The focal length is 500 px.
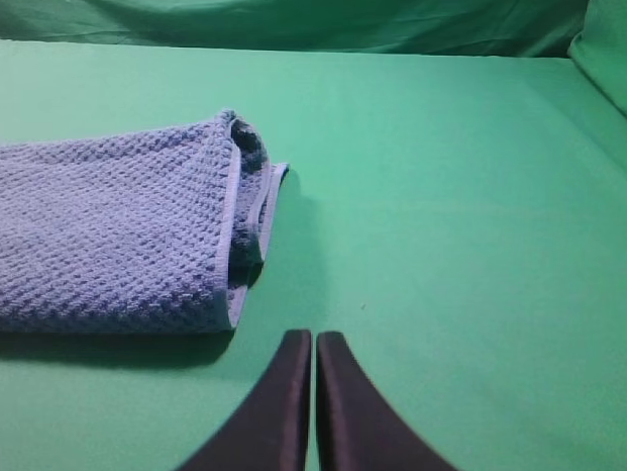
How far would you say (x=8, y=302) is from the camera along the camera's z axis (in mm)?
282

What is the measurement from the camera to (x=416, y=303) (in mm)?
307

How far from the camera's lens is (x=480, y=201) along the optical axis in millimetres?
389

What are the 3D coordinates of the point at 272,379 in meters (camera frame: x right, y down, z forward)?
(-0.008, 0.026, 0.092)

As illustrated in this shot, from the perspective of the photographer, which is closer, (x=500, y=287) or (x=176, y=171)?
(x=500, y=287)

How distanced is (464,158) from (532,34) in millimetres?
319

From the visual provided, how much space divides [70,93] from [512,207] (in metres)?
0.49

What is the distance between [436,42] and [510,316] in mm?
485

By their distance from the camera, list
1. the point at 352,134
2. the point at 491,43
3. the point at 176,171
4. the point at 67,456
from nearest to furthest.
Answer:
the point at 67,456, the point at 176,171, the point at 352,134, the point at 491,43

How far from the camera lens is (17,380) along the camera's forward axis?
0.889 feet

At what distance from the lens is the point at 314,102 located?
54.1 cm

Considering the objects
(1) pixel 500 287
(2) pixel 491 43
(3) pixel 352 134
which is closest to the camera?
(1) pixel 500 287

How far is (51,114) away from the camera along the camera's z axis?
20.86 inches

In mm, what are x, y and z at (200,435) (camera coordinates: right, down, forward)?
(-55, 96, 245)

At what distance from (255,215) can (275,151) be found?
0.15 m

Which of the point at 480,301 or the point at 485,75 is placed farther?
the point at 485,75

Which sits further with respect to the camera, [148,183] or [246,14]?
[246,14]

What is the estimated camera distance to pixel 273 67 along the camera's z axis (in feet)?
2.05

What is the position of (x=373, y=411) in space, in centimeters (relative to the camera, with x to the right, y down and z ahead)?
(1.0, 2.9, 8.3)

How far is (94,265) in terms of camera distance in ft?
0.97

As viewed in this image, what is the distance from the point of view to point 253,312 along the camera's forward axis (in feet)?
1.00

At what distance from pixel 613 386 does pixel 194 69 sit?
1.823 feet

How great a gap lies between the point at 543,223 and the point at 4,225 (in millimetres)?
377
